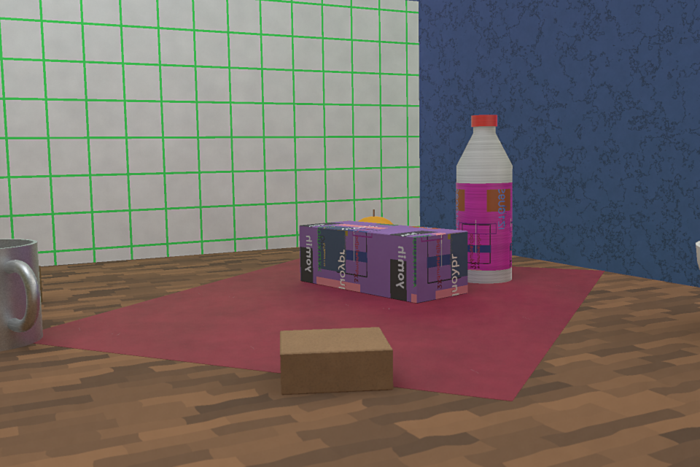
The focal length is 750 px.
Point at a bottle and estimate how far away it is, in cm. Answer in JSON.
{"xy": [485, 203], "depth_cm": 86.5}
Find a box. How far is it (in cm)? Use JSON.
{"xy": [335, 360], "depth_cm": 47.8}
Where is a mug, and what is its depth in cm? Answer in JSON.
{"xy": [16, 295], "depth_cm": 60.6}
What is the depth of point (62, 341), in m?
0.629
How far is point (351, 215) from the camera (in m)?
1.298
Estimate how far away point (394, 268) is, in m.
0.783
